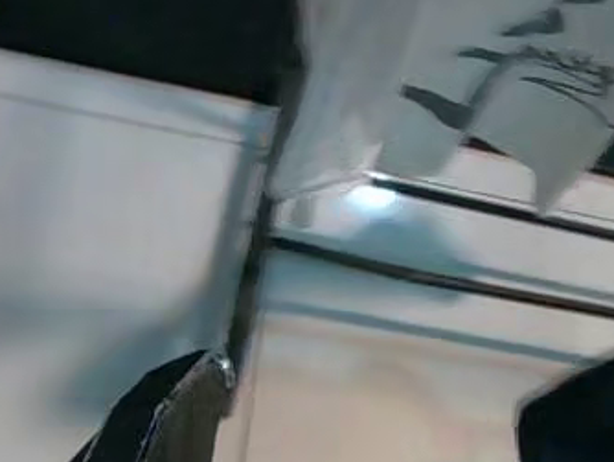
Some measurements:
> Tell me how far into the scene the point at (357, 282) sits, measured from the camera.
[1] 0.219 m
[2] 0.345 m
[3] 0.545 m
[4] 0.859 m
4
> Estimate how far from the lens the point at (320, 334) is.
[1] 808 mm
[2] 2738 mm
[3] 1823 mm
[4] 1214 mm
1
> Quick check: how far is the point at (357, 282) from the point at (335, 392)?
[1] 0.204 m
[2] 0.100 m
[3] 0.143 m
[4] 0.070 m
3
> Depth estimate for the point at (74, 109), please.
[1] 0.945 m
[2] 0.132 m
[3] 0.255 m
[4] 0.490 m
1
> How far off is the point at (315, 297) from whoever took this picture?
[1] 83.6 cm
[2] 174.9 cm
1
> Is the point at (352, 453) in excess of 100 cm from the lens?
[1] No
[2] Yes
1
